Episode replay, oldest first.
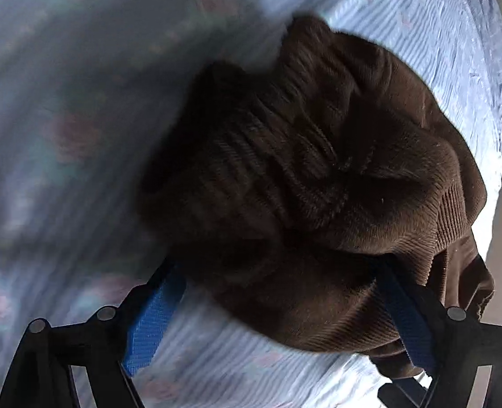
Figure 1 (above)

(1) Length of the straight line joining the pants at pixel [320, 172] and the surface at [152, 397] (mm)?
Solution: About 145 mm.
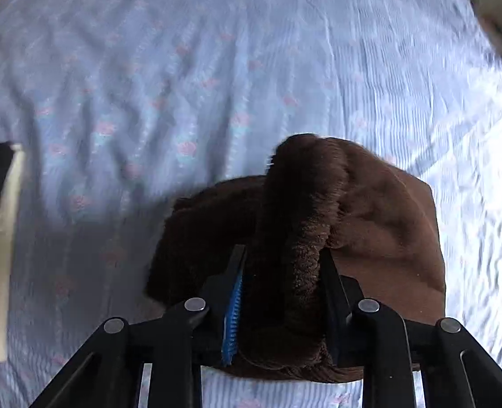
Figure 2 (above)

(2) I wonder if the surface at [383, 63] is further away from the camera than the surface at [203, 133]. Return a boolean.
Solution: True
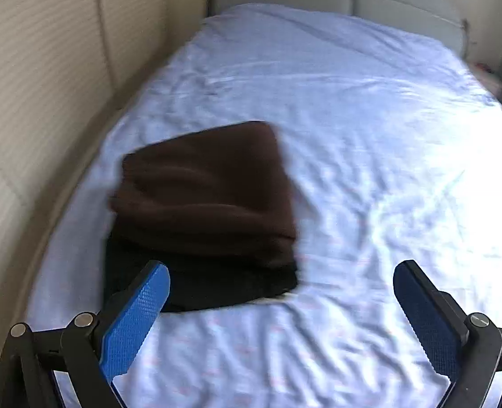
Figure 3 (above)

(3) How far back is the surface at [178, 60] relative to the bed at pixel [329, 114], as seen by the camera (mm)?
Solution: About 292 mm.
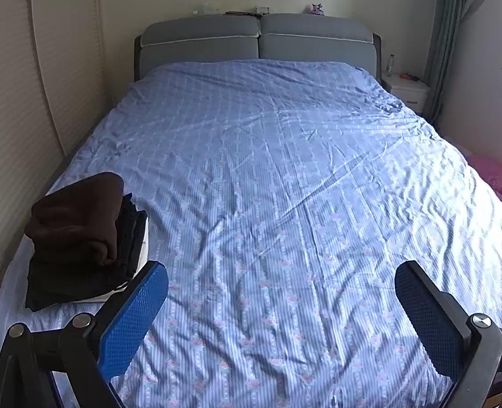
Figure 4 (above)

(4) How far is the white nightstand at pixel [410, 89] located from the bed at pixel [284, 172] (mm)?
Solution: About 1894 mm.
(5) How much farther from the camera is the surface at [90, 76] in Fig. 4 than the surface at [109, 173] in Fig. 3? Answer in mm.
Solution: 1267 mm.
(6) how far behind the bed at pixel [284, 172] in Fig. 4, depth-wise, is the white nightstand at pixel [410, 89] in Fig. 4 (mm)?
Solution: About 1082 mm.
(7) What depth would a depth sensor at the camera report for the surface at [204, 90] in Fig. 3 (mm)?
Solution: About 844 mm.
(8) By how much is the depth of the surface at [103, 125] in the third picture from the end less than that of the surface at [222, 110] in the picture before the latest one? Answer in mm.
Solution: 487 mm.
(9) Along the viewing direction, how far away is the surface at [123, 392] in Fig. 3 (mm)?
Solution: About 336 mm.
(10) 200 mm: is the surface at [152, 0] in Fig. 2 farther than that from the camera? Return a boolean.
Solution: True
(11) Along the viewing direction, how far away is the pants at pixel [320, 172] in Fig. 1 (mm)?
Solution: About 92 mm.
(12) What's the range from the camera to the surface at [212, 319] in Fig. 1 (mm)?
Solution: About 130 mm.
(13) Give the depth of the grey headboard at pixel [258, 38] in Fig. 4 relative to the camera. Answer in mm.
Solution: About 1771 mm.
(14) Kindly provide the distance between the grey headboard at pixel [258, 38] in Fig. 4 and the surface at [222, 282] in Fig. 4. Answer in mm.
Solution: About 1835 mm.
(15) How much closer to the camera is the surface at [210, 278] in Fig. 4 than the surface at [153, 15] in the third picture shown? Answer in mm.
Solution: 1050 mm.
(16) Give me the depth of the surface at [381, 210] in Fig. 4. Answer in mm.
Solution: About 738 mm.
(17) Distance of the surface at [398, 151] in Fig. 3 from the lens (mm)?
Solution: About 650 mm.
